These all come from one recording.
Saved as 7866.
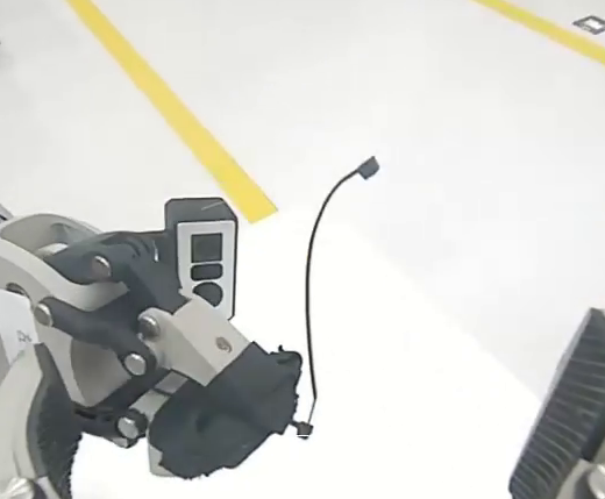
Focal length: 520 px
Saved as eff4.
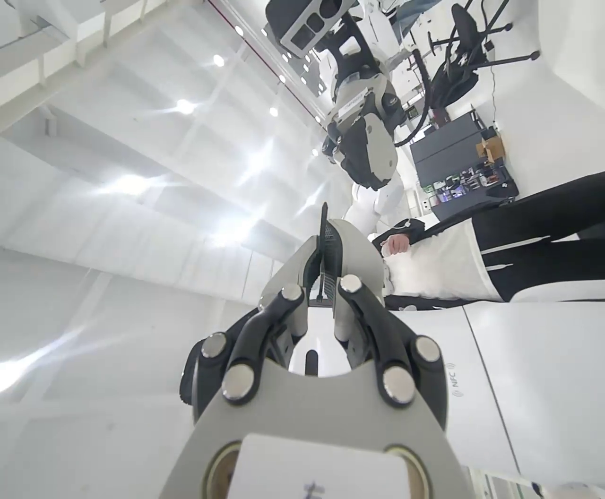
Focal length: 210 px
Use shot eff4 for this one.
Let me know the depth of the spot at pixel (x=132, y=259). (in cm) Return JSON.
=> {"value_cm": 392.8}
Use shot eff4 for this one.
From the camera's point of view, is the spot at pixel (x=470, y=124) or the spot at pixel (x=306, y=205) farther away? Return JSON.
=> {"value": "spot at pixel (x=306, y=205)"}
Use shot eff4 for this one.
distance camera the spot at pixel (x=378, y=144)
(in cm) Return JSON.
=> {"value_cm": 17.6}
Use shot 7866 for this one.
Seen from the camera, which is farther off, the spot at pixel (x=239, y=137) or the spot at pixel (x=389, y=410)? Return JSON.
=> {"value": "spot at pixel (x=239, y=137)"}
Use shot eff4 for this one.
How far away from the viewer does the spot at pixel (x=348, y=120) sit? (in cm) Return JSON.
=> {"value_cm": 20.8}
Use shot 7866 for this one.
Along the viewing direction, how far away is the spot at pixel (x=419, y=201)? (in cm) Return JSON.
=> {"value_cm": 164.1}
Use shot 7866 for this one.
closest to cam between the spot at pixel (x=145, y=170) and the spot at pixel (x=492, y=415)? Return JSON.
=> {"value": "spot at pixel (x=492, y=415)"}
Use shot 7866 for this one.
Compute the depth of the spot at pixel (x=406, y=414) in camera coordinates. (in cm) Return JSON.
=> {"value_cm": 44.6}
